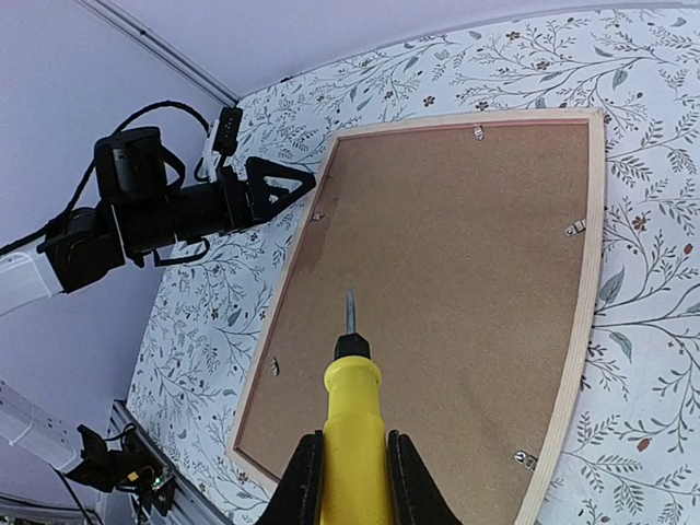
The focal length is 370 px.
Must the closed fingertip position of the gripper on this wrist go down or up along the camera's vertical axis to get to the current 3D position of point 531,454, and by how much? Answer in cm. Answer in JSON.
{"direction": "down", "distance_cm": 8.7}

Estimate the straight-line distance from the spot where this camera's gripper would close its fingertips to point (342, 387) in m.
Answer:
0.02

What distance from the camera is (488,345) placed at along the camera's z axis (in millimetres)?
274

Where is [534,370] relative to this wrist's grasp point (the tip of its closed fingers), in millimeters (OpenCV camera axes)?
(133, 29, 152)

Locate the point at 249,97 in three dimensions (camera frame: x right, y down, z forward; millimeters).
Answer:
(-222, -353, 737)

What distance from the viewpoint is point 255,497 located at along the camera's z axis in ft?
1.18

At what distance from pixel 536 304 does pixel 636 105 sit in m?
0.23

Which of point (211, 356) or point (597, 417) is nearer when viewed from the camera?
point (597, 417)

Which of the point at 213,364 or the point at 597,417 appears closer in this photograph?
the point at 597,417

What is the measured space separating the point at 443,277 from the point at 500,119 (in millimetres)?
173

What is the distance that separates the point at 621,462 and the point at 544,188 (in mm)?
230

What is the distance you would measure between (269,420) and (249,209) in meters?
0.22

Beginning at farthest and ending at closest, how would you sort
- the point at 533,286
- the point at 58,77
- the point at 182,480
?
the point at 58,77
the point at 182,480
the point at 533,286

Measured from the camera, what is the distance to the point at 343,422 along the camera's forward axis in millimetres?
94

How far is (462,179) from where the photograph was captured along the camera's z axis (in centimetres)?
34.2

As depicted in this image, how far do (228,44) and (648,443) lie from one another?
2.770 feet

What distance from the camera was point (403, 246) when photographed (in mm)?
354

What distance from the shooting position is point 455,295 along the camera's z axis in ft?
1.00

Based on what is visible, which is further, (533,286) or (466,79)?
(466,79)

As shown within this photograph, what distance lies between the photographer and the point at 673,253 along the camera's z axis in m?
0.21

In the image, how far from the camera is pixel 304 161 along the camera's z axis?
522mm

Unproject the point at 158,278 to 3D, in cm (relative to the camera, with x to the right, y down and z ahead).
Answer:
(-41.5, 3.8, 72.4)

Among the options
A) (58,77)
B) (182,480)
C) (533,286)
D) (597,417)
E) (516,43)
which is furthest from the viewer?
(58,77)

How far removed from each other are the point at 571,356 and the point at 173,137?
810mm

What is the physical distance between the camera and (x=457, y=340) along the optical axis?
0.29m

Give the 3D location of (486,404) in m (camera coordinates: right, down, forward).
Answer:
(0.102, 0.109, 0.257)

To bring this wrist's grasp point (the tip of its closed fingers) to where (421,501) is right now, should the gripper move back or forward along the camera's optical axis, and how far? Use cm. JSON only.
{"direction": "back", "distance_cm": 3.3}
